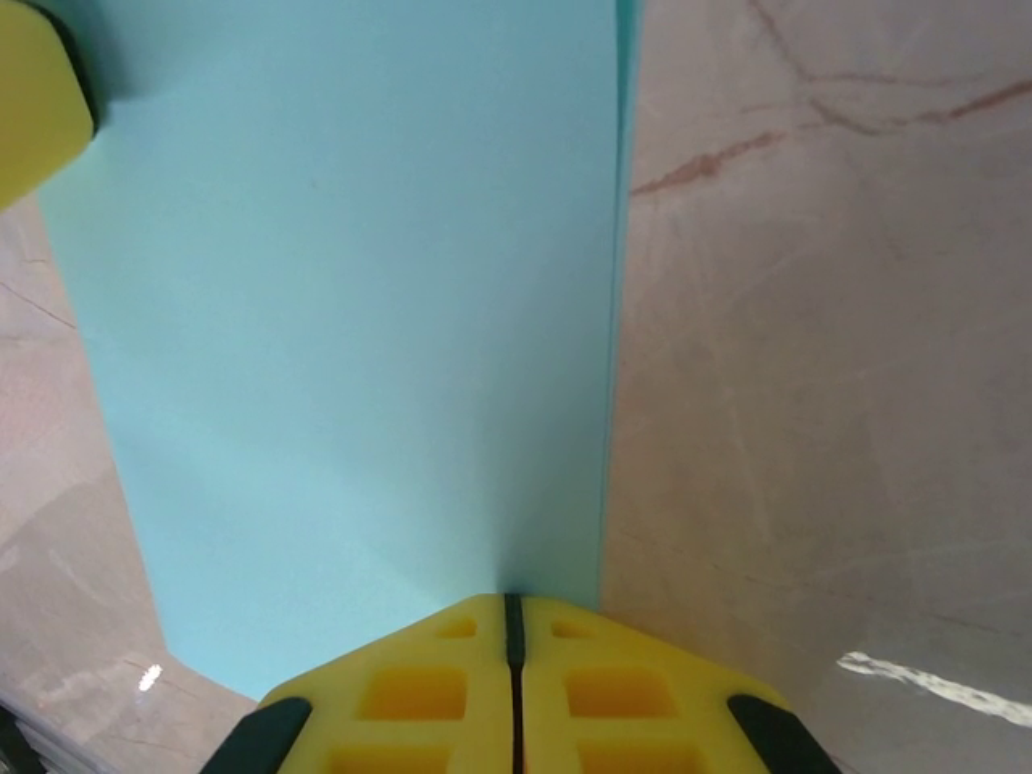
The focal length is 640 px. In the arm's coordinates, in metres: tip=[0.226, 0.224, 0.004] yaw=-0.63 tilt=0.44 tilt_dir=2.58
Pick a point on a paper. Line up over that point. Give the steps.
Paper: pixel (334, 226)
Going straight down, the gripper lands at: (519, 626)
Error right in the picture ≈ -0.023 m
Error up in the picture ≈ 0.057 m
Picture right, in the arm's axes = (cos(yaw), sin(yaw)) = (cos(-0.63), sin(-0.63)) = (0.808, -0.589)
Picture up, in the arm's axes = (-sin(yaw), cos(yaw)) = (0.589, 0.808)
Move = error right * picture right + error up * picture up = -0.023 * (0.808, -0.589) + 0.057 * (0.589, 0.808) = (0.015, 0.060) m
Goal = tip + move = (0.226, 0.224) + (0.015, 0.060) = (0.241, 0.284) m
Distance to move = sqrt(0.015^2 + 0.060^2) = 0.062 m
Lined up to begin with (within 0.02 m)? 0.062 >= 0.02, so no
